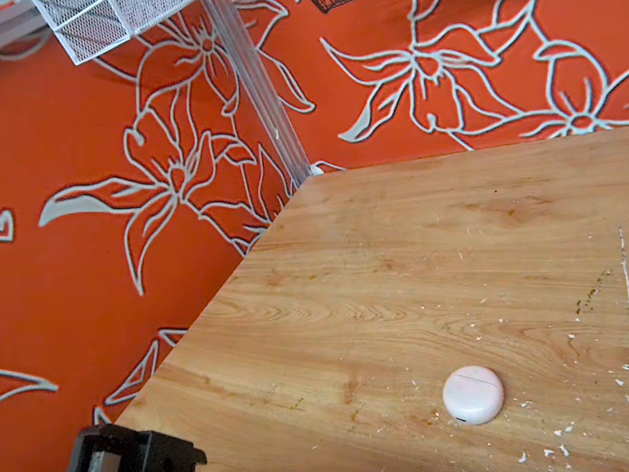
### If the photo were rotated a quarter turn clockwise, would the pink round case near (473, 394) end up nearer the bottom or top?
bottom

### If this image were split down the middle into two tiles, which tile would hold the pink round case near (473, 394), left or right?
right

